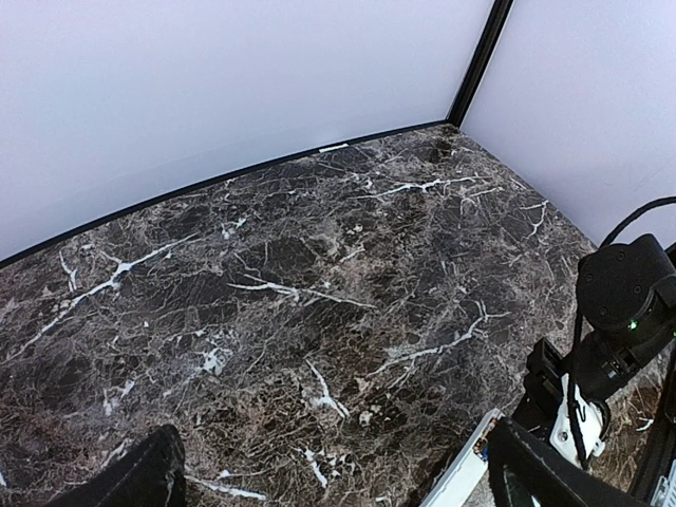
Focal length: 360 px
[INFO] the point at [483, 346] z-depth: 40.6 cm
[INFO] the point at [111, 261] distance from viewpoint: 38.4 cm
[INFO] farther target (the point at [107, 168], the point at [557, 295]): the point at [557, 295]
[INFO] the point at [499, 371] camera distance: 38.6 cm
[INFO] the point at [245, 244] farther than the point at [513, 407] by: 8.3 cm
